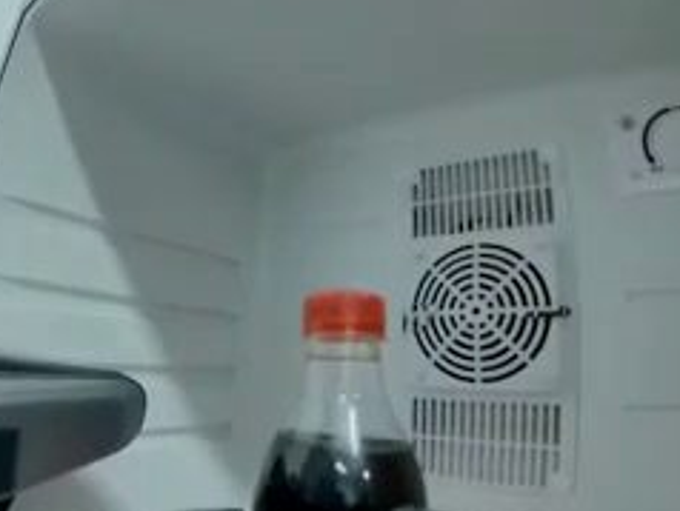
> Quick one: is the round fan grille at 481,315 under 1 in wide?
no
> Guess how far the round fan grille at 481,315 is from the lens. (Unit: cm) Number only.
23.6
